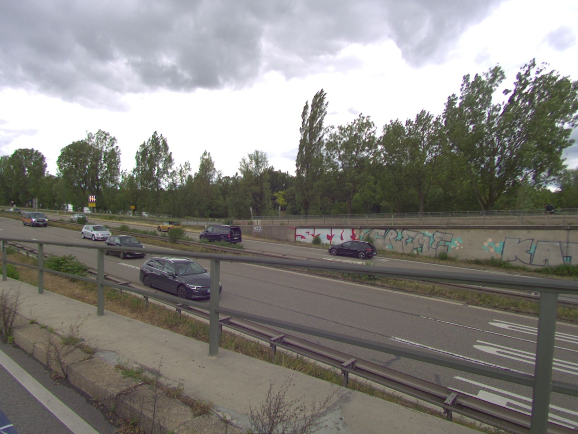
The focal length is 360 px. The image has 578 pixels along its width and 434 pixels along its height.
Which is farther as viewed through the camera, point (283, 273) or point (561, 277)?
point (561, 277)

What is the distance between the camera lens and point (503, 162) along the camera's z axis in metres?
40.3

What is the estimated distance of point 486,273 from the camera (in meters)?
26.9

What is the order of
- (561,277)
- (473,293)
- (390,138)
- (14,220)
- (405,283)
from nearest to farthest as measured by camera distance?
(473,293) < (405,283) < (561,277) < (390,138) < (14,220)

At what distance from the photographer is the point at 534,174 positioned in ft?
137

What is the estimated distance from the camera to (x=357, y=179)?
43484 mm

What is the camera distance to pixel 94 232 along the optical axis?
1406 inches

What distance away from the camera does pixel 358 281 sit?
20172mm

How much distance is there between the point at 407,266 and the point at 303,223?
2234 centimetres

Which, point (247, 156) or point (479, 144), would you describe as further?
point (247, 156)

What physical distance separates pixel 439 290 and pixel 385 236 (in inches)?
688

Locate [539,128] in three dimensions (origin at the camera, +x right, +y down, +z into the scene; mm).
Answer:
(24508, -8459, 37313)

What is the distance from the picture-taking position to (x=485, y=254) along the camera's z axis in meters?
30.2

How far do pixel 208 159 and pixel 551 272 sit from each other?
59.3m

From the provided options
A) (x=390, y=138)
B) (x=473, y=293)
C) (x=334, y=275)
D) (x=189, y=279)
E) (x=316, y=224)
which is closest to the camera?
(x=189, y=279)

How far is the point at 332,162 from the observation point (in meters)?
45.1

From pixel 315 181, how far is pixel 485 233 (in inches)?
1181

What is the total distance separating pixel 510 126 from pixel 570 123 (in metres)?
8.39

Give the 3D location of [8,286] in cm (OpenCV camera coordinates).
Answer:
(-603, 145, 731)

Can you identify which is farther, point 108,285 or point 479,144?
point 479,144

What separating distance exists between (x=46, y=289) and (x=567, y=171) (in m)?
45.6

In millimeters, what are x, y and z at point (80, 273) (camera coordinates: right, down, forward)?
(-9439, 2486, 15646)

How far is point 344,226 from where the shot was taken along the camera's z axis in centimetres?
4461
